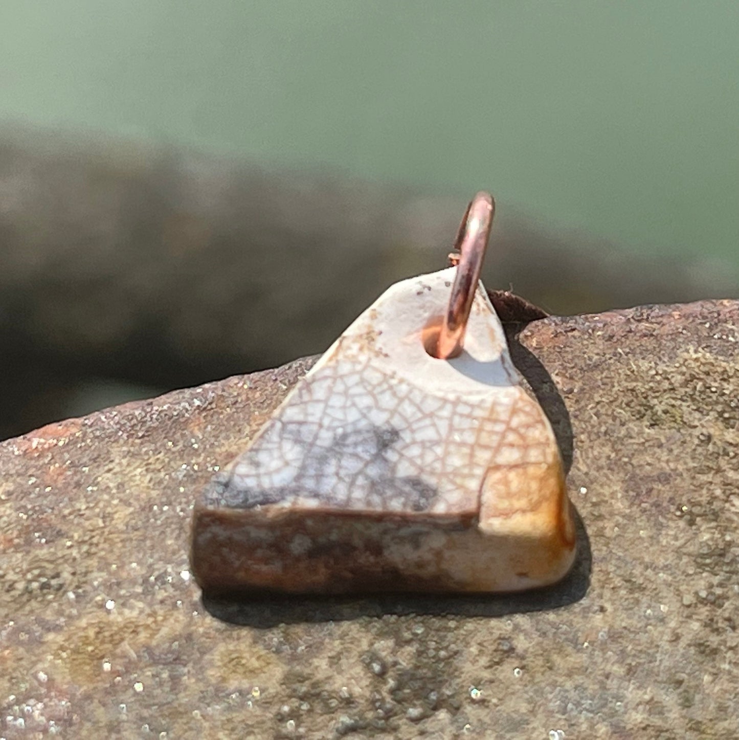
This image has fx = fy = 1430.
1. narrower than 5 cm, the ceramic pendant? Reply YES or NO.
YES
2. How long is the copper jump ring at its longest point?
About 1.0 cm.
